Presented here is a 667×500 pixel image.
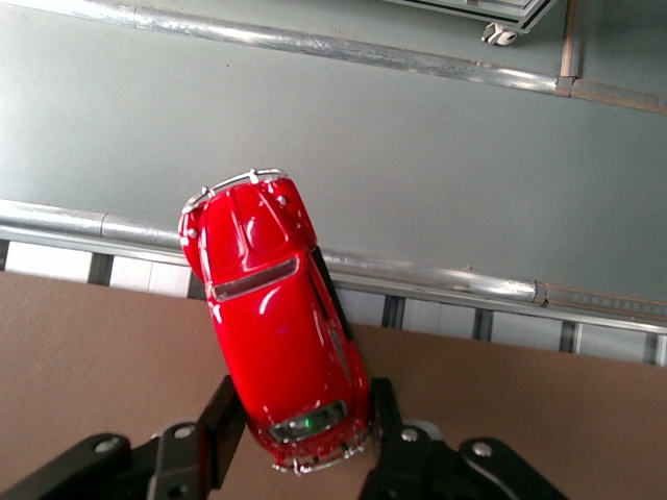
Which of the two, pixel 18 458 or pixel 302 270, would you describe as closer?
pixel 302 270

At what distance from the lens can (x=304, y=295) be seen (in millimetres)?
128

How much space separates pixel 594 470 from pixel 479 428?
0.180 ft

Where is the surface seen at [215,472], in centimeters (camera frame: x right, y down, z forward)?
(-3.7, 6.7, 12.2)

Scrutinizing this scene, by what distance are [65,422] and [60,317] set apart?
41 millimetres

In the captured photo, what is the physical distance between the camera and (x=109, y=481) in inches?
3.95

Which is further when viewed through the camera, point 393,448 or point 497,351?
point 497,351

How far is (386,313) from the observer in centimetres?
17.1

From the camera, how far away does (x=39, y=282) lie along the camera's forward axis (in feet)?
0.511

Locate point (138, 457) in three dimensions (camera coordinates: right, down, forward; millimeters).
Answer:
(-55, 57, 111)

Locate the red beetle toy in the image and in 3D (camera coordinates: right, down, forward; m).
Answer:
(275, 323), at (-0.019, 0.022, 0.126)

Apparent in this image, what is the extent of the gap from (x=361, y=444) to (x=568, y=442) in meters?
0.100

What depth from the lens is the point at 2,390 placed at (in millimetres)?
153

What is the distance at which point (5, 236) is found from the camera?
0.159 meters

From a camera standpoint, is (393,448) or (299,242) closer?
(393,448)

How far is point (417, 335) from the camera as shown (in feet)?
0.552

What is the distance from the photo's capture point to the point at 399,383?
6.55 inches

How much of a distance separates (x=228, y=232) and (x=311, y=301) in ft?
0.114
